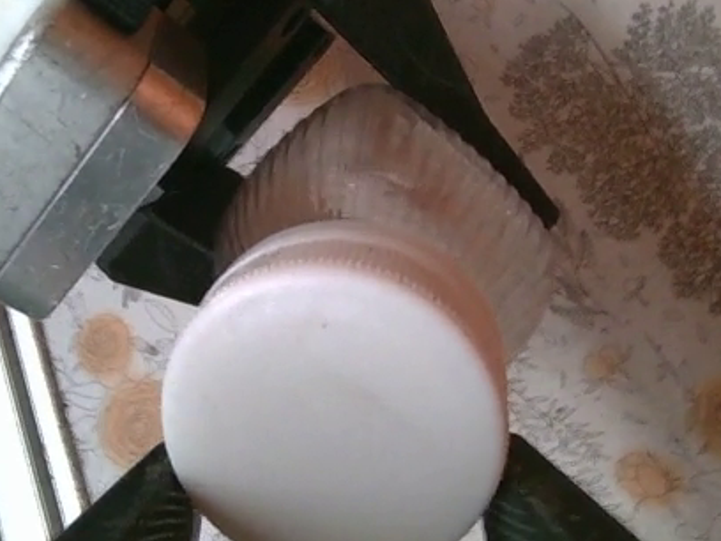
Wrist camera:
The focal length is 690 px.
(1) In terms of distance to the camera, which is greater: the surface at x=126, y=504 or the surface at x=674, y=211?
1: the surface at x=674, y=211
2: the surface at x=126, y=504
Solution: 1
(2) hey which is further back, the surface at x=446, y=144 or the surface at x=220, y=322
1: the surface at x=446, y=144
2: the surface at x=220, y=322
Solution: 1
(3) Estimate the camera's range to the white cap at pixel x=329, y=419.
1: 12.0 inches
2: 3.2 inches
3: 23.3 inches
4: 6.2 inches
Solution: 2
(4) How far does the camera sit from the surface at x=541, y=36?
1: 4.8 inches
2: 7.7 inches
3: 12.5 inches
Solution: 3
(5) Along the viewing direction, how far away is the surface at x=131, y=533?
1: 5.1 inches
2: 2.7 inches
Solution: 2
